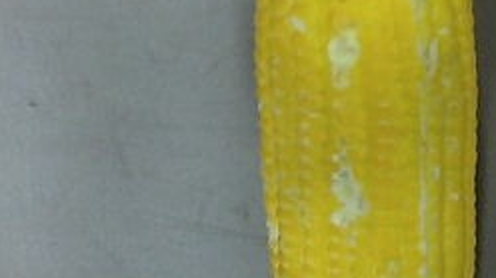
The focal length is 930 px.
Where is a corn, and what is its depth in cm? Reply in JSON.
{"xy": [367, 33], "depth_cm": 19.5}
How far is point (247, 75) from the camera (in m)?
0.246
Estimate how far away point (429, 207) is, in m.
0.205
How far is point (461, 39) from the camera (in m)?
0.207
